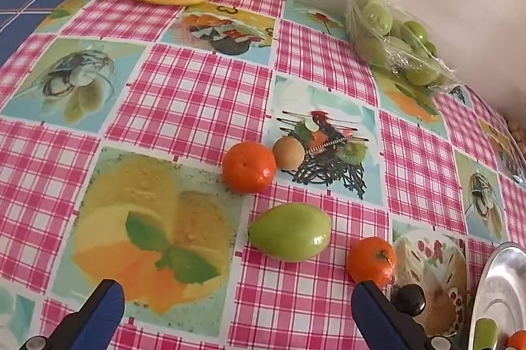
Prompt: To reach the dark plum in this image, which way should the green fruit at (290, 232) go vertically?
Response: down

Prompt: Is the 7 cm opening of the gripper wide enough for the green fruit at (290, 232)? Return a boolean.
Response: true

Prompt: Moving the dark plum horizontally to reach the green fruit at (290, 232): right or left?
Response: left

